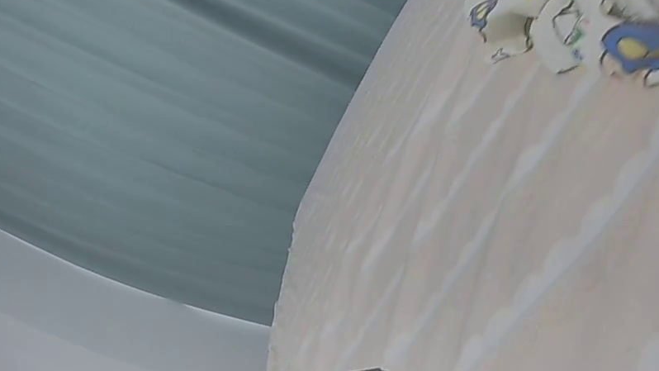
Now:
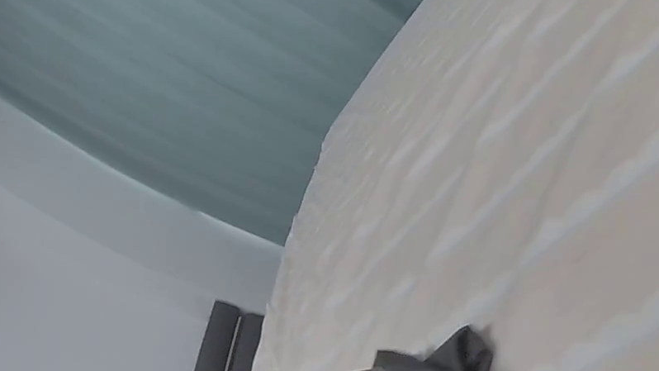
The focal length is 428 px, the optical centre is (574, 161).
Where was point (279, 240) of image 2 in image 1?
[267, 324]
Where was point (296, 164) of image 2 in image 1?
[274, 243]
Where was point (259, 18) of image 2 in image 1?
[216, 105]
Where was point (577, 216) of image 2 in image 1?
[497, 331]
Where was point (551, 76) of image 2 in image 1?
[468, 169]
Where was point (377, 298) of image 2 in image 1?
out of view
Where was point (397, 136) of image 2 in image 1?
[352, 224]
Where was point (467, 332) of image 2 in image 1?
out of view
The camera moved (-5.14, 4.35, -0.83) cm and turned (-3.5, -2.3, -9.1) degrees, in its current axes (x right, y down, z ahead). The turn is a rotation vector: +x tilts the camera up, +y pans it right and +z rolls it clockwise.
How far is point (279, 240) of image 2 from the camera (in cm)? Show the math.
In image 1: (267, 324)
Lens distortion: too large to triangulate
Depth ≈ 223.4 cm
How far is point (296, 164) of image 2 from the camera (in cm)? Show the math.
In image 1: (274, 243)
Lens distortion: too large to triangulate
Depth ≈ 192.9 cm
